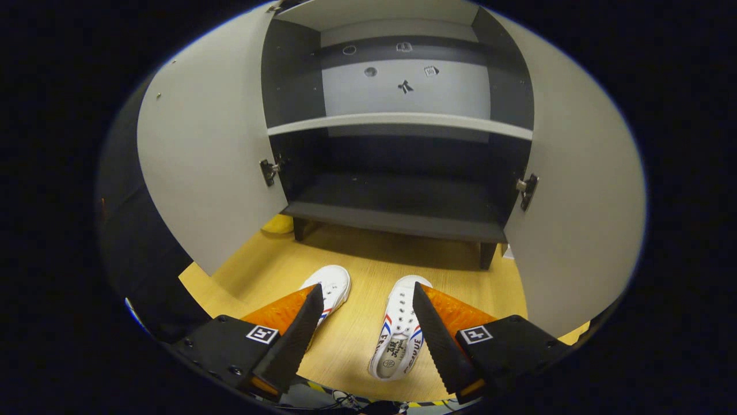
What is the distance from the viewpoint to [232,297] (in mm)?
271

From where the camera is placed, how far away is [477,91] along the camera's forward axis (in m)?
0.339

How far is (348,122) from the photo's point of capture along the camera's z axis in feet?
0.764

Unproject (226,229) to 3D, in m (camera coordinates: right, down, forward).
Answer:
(-0.248, 0.034, 0.248)

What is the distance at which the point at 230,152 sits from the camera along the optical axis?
232mm

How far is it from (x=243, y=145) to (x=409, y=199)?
14.05 inches

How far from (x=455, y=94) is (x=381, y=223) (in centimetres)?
44.6

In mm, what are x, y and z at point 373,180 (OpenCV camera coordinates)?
(11, -97, 492)

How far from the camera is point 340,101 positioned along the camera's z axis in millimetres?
466

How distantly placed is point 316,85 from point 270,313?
611mm

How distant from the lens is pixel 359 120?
226 mm

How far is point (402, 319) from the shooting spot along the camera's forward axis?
215mm

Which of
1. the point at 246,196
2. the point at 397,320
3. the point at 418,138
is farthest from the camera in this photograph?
the point at 418,138

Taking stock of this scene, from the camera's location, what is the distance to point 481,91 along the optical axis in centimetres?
33.4

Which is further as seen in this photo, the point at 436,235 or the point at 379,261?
the point at 379,261

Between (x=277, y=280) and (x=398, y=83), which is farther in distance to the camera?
(x=398, y=83)

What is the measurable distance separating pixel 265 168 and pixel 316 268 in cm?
25.8
